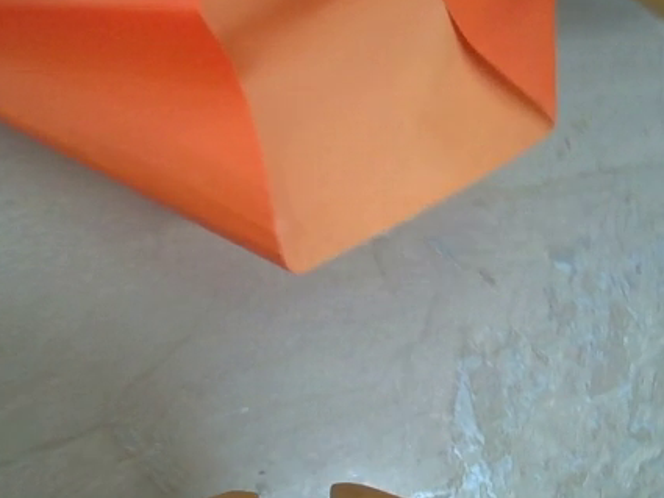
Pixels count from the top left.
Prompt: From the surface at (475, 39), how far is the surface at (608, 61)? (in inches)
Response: About 3.5 in apart.

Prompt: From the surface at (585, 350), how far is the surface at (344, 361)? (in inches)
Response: About 2.9 in apart.

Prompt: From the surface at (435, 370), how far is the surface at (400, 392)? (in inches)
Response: About 0.4 in apart.

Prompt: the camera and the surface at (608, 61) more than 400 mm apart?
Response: no

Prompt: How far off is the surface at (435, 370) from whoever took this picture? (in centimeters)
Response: Somewhere near 14.0 cm.

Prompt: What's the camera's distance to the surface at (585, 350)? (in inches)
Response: It's roughly 6.5 in from the lens.

